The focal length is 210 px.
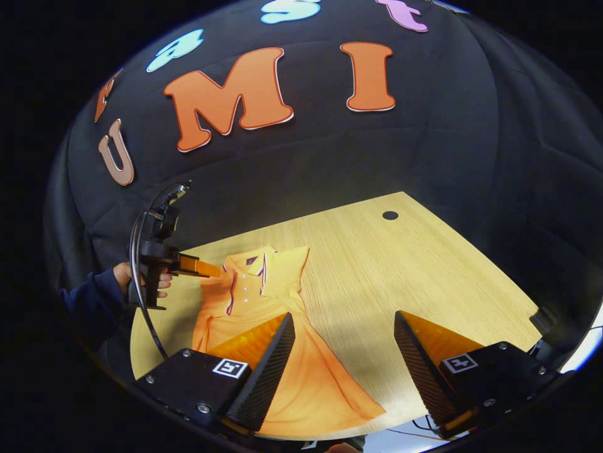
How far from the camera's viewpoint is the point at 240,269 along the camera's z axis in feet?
1.672

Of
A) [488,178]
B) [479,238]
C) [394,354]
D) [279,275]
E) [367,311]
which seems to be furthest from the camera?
[479,238]

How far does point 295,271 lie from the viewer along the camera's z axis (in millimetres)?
460

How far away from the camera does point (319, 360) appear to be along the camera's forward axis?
26.9 cm

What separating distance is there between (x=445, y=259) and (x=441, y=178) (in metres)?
0.429

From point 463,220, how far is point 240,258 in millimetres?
889

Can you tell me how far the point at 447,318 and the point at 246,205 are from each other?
0.641m

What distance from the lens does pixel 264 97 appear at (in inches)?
16.68

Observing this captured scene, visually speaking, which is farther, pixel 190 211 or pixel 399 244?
pixel 190 211

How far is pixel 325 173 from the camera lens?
60.4cm

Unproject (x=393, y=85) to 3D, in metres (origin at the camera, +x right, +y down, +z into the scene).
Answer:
(0.242, -0.478, 0.411)

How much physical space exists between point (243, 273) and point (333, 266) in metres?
0.230

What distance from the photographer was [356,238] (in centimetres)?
52.9

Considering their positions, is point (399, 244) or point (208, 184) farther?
point (208, 184)

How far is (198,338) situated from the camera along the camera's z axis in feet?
1.093

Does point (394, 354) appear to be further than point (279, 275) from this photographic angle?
No

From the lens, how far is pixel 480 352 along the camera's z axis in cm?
4.7

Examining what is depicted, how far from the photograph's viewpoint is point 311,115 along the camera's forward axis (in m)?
0.475

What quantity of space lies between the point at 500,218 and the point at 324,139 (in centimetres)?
81.5

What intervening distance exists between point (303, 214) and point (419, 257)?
16.37 inches

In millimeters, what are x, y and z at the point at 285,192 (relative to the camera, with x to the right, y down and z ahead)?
(-53, -120, 634)

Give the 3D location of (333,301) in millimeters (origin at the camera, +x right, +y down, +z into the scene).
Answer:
(59, 171, 377)

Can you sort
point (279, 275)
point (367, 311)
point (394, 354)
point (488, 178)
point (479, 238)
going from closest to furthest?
point (394, 354)
point (367, 311)
point (279, 275)
point (488, 178)
point (479, 238)
